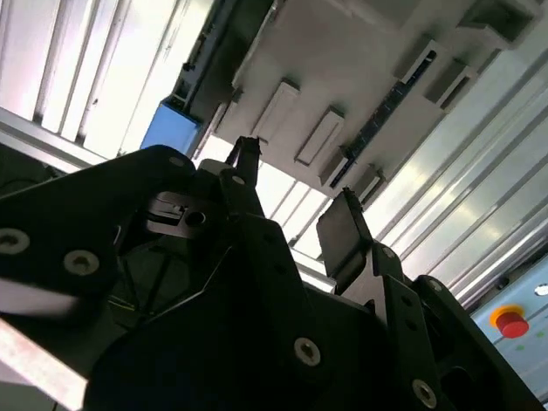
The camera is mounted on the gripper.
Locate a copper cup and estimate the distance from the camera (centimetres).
Copper cup not visible.
Of the spot at pixel (338,291) and the spot at pixel (373,66), which sits deeper in the scene?
The spot at pixel (373,66).
